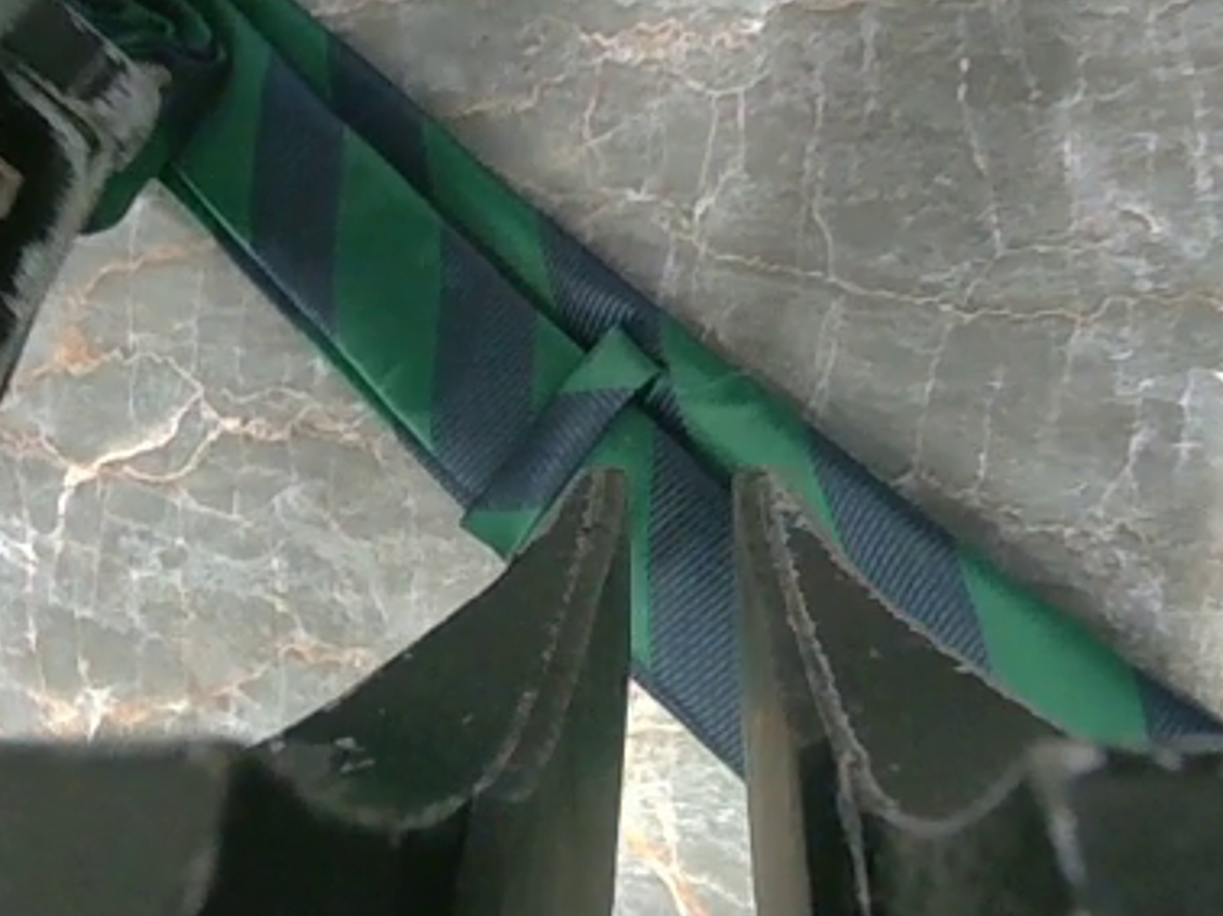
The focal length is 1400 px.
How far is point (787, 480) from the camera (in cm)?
24.4
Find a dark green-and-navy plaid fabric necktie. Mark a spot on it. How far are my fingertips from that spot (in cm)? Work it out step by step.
Where the fingertips would meet: at (680, 496), depth ≈ 15.0 cm
Dark green-and-navy plaid fabric necktie: at (525, 367), depth ≈ 25.9 cm
Forward = object depth − fingertip depth = 25.9 − 15.0 = 10.9 cm
Right of the fingertips ≈ -3.0 cm
Down from the fingertips ≈ -1.1 cm
Straight-line distance = √(forward² + right² + down²) = √(10.9² + (-3.0)² + (-1.1)²) = 11.4 cm
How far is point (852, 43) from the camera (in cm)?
25.4
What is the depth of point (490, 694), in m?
0.086
